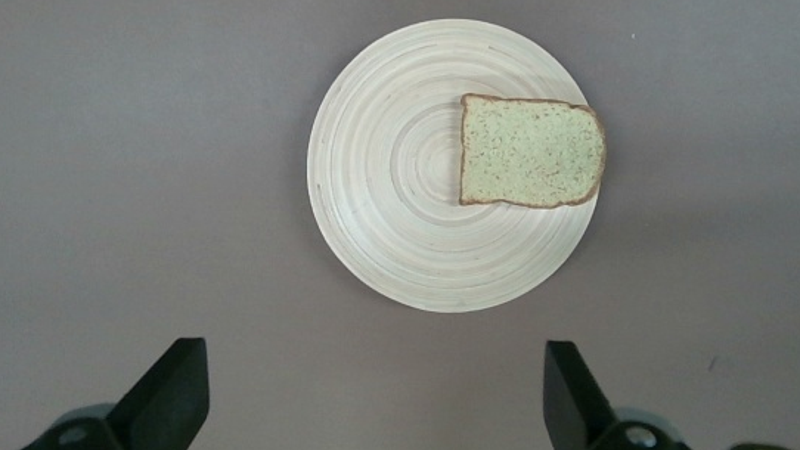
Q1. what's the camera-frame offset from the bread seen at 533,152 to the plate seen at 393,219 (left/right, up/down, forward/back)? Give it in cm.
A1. left: 14.3, down: 7.1, forward: 3.3

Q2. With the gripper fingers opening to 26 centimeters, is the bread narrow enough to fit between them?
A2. yes

